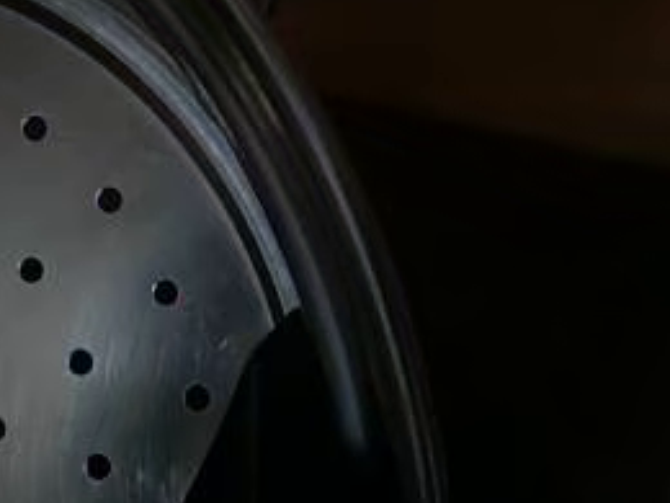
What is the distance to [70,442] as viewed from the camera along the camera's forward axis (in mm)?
168

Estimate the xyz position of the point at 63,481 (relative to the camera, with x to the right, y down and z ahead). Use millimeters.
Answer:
(-44, 37, 169)

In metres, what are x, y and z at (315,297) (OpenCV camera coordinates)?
(-0.002, 0.003, 0.079)

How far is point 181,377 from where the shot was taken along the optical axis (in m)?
0.16

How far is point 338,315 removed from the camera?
0.08 metres

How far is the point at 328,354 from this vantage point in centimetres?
7.9

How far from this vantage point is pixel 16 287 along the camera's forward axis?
169mm

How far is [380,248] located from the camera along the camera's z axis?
78mm

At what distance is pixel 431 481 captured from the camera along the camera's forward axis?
0.08 metres

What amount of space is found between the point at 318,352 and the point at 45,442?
10.2 cm

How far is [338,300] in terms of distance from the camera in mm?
78

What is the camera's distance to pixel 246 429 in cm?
8.0

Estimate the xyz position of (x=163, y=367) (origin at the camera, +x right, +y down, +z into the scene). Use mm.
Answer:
(-27, 18, 165)
